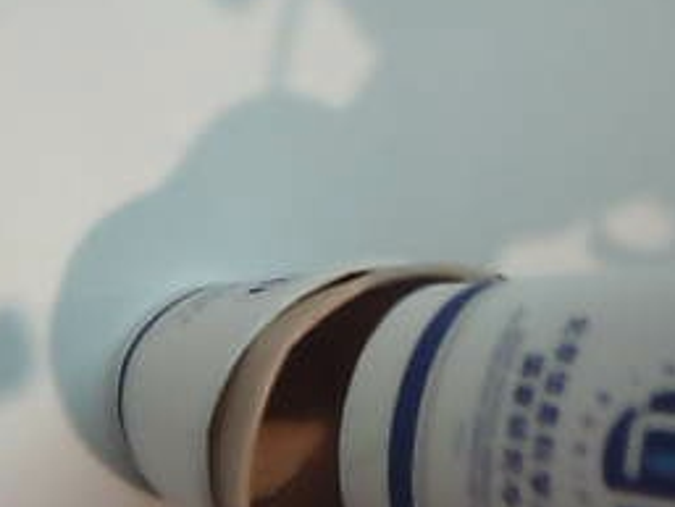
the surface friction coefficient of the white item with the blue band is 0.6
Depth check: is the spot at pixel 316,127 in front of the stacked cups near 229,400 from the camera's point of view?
No
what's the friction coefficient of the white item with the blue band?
it's 0.6
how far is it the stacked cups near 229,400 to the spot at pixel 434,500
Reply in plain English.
Between the stacked cups near 229,400 and the spot at pixel 434,500, the distance is 0.050 m.
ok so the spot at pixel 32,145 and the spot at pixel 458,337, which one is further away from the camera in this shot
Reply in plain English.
For the spot at pixel 32,145 versus the spot at pixel 458,337, the deeper object is the spot at pixel 32,145.
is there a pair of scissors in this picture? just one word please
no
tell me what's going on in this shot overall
it's a blurry close-up of white, cup-like items lying on their sides, with the end of one close to the open rim of the other. they have dark blue bands and printing on them. behind them is a pale surface with a soft grey-blue pattern.
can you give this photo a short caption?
white cup-like items with dark blue markings lying on a pale patterned surface.
